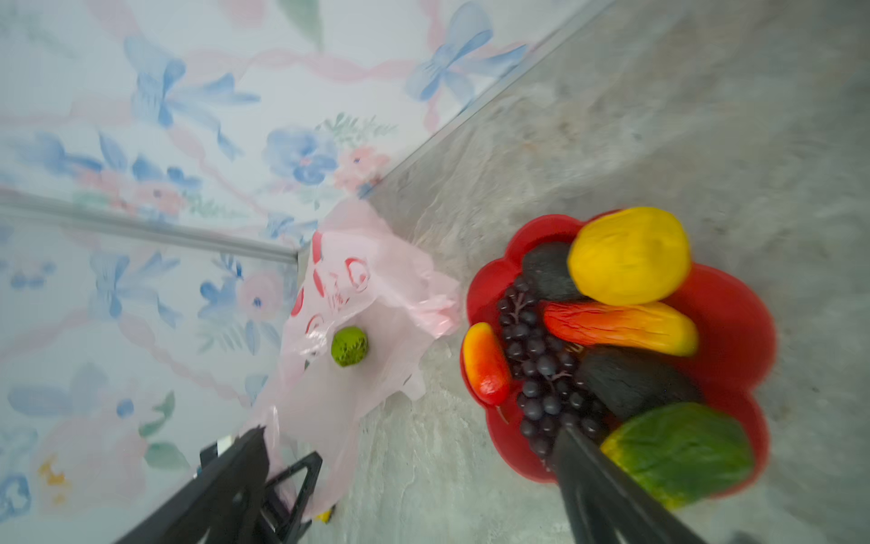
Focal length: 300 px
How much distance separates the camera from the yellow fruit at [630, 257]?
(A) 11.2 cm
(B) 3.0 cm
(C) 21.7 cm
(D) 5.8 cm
(C) 21.7 cm

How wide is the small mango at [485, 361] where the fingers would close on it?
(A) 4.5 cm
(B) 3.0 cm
(A) 4.5 cm

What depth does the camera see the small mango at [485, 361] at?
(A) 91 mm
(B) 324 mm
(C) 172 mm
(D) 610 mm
(B) 324 mm

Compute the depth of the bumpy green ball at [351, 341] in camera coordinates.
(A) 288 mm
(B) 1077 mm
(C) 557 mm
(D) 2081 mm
(C) 557 mm

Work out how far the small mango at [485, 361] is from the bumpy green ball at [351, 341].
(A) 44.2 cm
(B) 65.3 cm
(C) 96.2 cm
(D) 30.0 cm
(D) 30.0 cm

